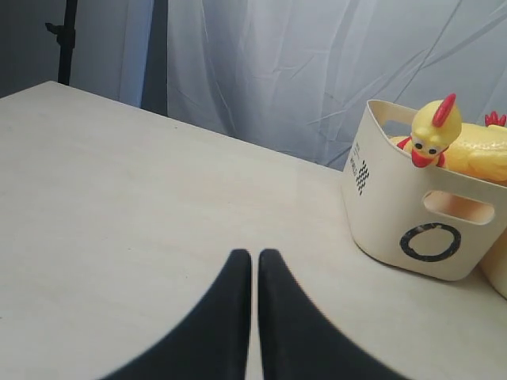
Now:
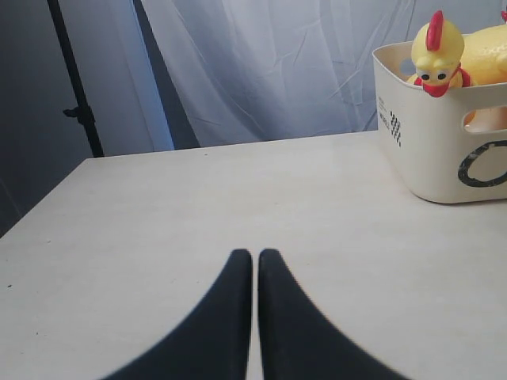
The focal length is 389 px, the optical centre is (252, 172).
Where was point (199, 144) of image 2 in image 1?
[167, 113]
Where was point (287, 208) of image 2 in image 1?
[237, 210]
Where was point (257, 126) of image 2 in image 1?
[231, 120]
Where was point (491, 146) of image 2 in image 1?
[438, 226]
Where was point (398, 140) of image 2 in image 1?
[361, 189]
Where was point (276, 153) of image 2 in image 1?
[244, 155]
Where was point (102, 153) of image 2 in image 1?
[67, 82]
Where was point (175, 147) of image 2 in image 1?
[141, 105]
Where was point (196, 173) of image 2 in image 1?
[159, 142]
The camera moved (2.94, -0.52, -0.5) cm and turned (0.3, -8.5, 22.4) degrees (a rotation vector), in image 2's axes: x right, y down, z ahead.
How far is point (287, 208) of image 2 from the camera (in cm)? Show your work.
Same point in image 1: (237, 210)
Lens distortion: small
Without the rotation = (237, 210) rotated by (-0.3, 8.5, -22.4) degrees = (310, 204)
Parallax in x = 310 − 287 = 23 px
Pixels from centre = 310 − 252 = 58 px
Depth = (focal length × move right − pixels from centre × move ahead) / parallax = (389 × 2.94 − 58 × (-0.5)) / 23 = (1143.66 − (-29)) / 23 = 1172.66 / 23 = 51.0 cm
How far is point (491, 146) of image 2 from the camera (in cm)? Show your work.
Same point in image 1: (438, 226)
Lens distortion: small
Without the rotation = (438, 226) rotated by (-0.3, 8.5, -22.4) degrees = (522, 139)
Parallax in x = 522 − 491 = 31 px
Pixels from centre = 522 − 252 = 270 px
Depth = (focal length × move right − pixels from centre × move ahead) / parallax = (389 × 2.94 − 270 × (-0.5)) / 31 = (1143.66 − (-135)) / 31 = 1278.66 / 31 = 41.2 cm
